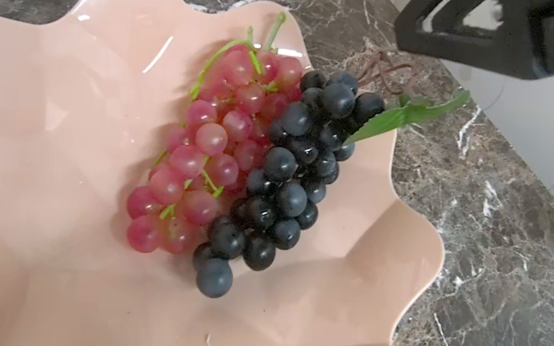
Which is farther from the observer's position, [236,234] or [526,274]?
[526,274]

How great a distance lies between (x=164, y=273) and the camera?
0.229 meters

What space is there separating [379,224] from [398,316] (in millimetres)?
57

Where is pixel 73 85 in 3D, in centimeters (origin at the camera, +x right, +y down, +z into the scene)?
(-10.8, -4.4, 23.0)

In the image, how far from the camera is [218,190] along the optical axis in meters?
0.247

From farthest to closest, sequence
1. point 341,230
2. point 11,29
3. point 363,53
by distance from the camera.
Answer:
1. point 363,53
2. point 341,230
3. point 11,29

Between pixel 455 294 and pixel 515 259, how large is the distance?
95 millimetres

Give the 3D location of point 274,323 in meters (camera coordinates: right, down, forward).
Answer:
(-0.001, 0.075, 0.228)

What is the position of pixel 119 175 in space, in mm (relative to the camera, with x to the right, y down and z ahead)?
(-88, 1, 242)

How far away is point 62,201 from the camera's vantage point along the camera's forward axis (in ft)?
0.698

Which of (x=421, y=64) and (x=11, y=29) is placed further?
(x=421, y=64)

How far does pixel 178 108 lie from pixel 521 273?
0.316 meters

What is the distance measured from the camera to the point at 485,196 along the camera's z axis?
15.64 inches

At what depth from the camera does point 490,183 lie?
41.1 cm

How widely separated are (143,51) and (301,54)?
0.103 meters

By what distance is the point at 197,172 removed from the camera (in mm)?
234

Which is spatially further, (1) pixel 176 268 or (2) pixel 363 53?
(2) pixel 363 53

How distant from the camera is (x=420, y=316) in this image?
0.295 metres

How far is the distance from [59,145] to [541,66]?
0.221m

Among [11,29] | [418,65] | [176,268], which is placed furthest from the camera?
[418,65]

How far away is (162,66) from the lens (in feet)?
0.875

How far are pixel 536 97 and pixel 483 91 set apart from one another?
6.4cm

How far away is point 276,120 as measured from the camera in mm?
255
